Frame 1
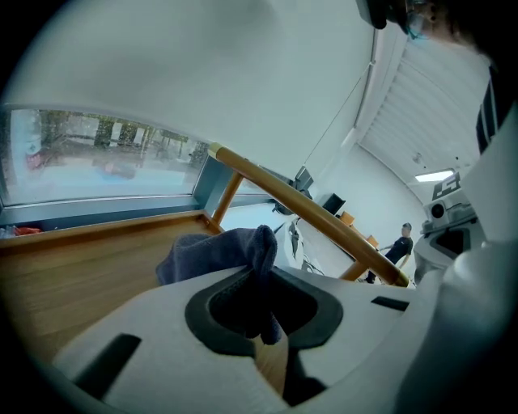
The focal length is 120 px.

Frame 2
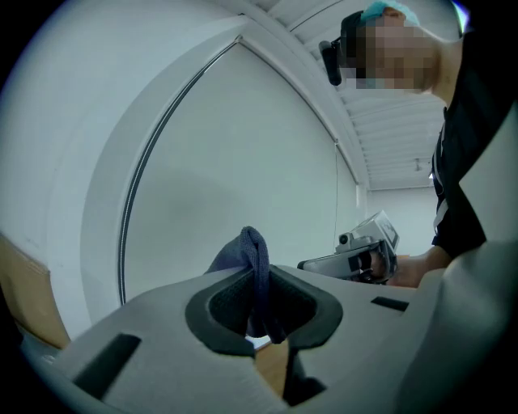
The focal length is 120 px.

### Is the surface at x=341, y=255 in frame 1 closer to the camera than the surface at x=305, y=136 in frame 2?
No

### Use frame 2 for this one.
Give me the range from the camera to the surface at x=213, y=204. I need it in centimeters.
Approx. 48.0 centimetres

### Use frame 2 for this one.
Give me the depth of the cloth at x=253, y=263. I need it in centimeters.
Approx. 9.5 centimetres

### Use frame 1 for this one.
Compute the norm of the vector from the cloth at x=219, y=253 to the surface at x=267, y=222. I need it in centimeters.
Approx. 91.2 centimetres

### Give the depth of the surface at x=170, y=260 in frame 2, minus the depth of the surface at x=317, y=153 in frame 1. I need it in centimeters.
-88.1 centimetres

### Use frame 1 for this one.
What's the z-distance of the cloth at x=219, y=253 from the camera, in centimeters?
Approx. 10.4 centimetres

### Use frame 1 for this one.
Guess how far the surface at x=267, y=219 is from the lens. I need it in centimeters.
Approx. 103.5 centimetres

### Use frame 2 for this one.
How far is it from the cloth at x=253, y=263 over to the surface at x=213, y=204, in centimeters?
Approx. 42.6 centimetres

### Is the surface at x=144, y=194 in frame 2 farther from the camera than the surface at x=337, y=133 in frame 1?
No

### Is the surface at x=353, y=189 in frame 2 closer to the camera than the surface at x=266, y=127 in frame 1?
No

